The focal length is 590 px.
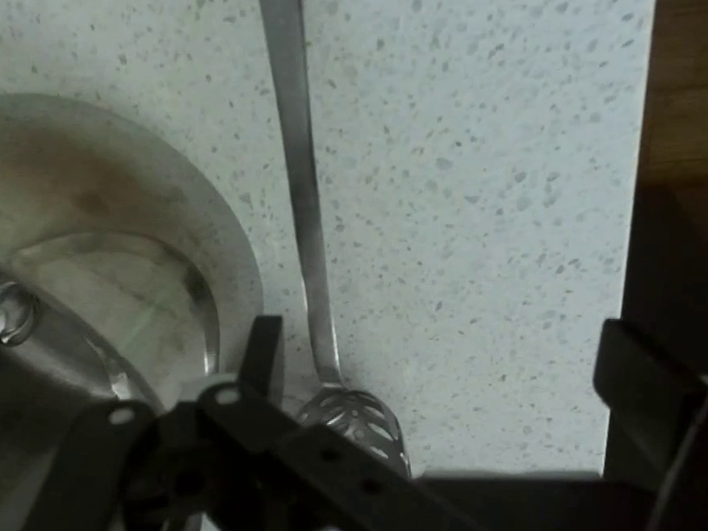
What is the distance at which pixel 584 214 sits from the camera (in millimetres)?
218

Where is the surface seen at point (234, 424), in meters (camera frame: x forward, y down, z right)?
(0.103, 0.028, -0.021)

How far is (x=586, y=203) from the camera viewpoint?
0.215 meters

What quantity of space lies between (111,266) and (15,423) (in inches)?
6.59

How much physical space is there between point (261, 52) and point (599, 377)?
147 mm

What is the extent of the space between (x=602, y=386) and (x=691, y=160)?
1.113m

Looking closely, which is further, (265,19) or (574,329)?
(574,329)

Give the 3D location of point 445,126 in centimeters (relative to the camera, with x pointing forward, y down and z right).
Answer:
(20.7, -4.8, 3.1)

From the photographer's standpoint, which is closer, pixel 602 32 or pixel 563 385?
pixel 602 32

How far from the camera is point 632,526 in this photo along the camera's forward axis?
85mm

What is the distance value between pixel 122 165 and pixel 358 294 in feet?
0.352

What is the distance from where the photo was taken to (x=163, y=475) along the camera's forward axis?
11.0cm

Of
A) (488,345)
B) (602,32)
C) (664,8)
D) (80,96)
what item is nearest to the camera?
(602,32)

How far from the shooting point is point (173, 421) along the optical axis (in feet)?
0.365

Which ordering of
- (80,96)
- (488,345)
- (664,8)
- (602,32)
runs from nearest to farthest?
(602,32) < (80,96) < (488,345) < (664,8)

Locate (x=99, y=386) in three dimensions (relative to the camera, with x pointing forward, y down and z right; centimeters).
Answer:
(30.2, 6.3, -13.3)

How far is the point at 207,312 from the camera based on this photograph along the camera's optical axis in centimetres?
20.2

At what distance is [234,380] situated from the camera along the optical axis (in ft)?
0.381

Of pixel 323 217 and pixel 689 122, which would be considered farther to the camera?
pixel 689 122

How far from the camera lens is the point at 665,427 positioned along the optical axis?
13.2 cm

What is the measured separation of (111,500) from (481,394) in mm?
212

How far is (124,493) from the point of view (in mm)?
91

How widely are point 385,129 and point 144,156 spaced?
0.087m
